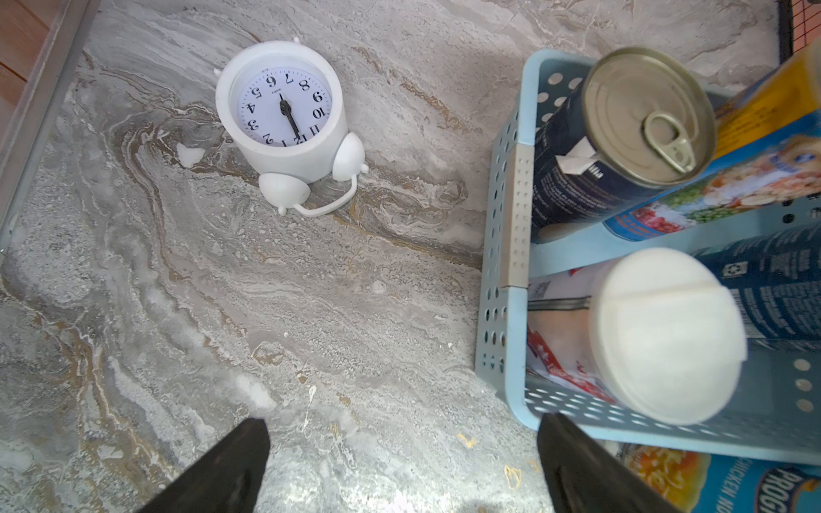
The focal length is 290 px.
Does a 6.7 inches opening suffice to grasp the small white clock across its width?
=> yes
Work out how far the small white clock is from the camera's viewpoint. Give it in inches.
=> The camera is 8.3 inches from the small white clock.
